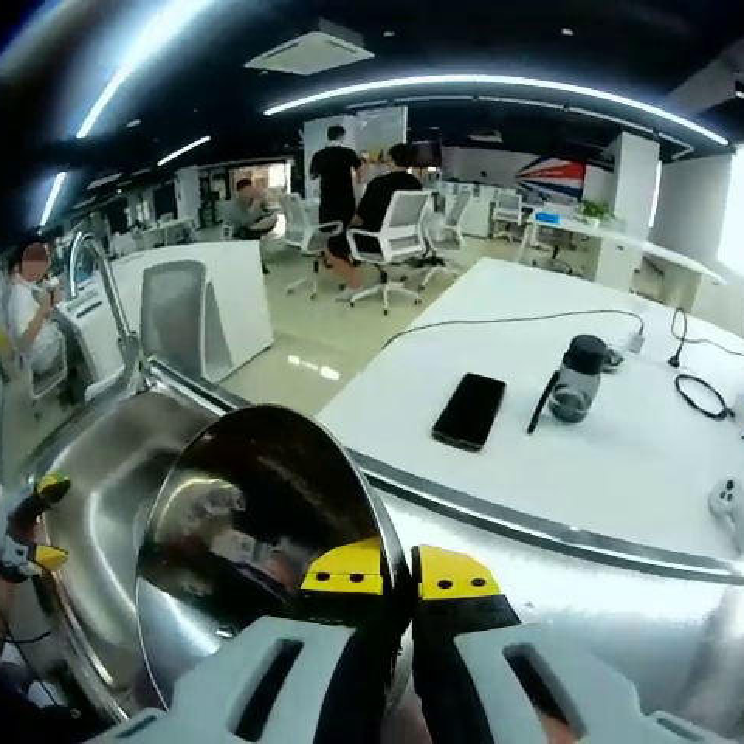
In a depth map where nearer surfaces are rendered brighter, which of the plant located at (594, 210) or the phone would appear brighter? The phone
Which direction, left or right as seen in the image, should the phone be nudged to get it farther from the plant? Left
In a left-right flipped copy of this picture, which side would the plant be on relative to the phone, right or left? Left
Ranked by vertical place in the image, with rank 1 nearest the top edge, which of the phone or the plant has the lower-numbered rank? The plant
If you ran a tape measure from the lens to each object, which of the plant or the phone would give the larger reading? The plant
